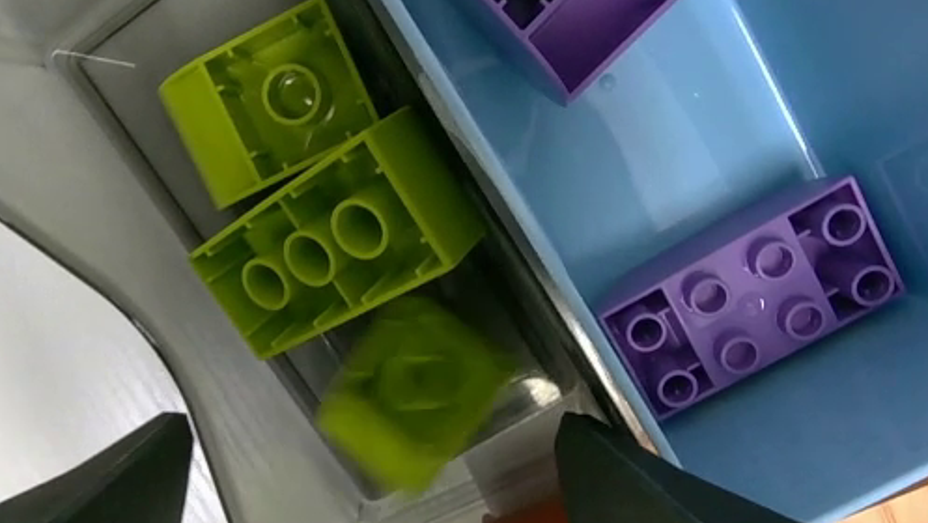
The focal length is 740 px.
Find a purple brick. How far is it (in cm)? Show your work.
Location: (790, 269)
Edges: (715, 225), (783, 358)
Span in pixels = sqrt((783 - 715)**2 + (358 - 225)**2) = 149 px
True span ~ 3.5 cm
Depth = focal length * true span / span in pixels = 740 * 3.5 / 149 = 17.4 cm
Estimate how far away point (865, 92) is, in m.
0.144
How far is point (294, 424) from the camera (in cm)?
19.6
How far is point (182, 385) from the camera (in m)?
0.160
